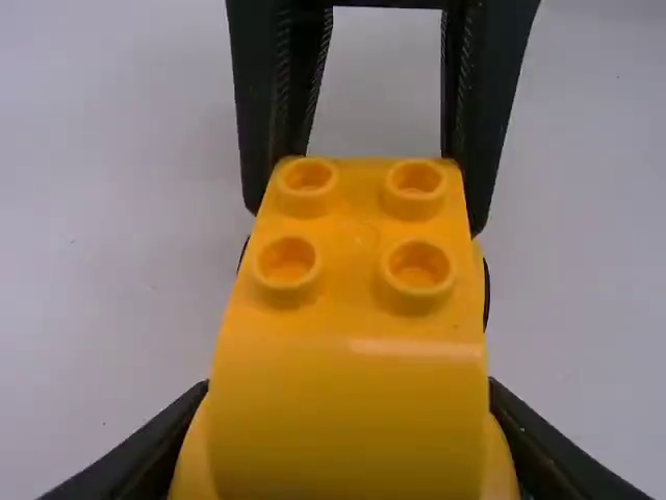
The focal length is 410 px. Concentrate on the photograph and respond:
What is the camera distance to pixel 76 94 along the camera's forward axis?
191mm

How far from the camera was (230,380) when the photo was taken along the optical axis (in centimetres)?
5.2

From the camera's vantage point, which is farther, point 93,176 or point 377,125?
point 377,125

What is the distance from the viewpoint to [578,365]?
11.4 cm

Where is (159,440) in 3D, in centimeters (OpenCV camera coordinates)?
(-2.9, 3.0, 6.4)

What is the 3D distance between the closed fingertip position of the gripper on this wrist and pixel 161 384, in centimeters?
5.0

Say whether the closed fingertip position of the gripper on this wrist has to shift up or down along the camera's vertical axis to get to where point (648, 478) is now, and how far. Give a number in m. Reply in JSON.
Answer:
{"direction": "down", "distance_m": 0.019}

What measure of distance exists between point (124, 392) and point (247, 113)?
0.079 metres

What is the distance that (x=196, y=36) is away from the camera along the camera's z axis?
0.232m

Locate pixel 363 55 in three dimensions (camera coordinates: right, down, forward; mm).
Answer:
(12, -109, 223)

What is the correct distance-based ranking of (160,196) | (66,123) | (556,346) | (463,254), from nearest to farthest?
(463,254) → (556,346) → (160,196) → (66,123)

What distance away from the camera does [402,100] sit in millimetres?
196

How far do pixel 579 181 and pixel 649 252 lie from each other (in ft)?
0.126

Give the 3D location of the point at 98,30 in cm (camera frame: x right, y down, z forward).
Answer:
(-14.1, -12.9, 23.3)

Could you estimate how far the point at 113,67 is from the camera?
0.684 ft

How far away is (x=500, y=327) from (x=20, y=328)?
0.458 ft

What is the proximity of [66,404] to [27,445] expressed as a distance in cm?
1.1

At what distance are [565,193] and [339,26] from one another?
0.168 m

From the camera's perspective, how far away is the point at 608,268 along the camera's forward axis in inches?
5.37

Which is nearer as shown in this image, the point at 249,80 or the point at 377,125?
the point at 249,80

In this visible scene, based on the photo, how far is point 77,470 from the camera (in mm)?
94

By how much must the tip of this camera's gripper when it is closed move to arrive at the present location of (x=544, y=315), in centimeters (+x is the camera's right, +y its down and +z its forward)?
(6.2, -1.6, 2.9)

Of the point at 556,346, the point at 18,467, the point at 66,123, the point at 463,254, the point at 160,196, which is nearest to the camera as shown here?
the point at 463,254

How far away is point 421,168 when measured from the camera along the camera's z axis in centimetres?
7.0

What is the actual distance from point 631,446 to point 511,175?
0.334 feet

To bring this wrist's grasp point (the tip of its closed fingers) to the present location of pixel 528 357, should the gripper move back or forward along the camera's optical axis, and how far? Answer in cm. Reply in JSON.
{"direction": "forward", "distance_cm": 2.0}

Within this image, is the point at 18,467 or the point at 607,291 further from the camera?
the point at 607,291
